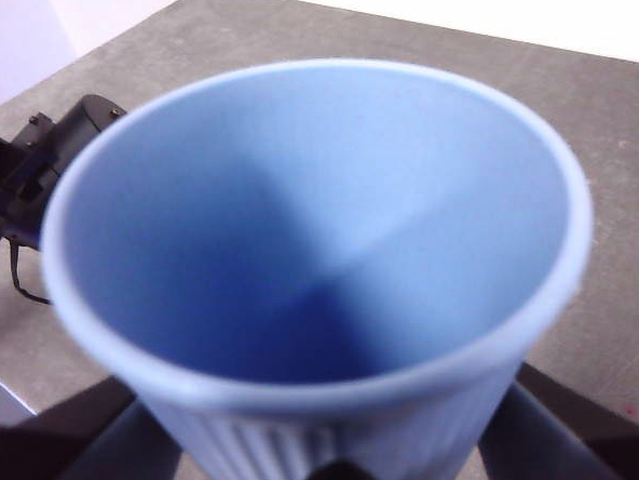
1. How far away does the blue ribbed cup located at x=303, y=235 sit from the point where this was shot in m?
approx. 0.125 metres
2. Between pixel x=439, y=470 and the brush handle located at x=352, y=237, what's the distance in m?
I can't see the brush handle here.
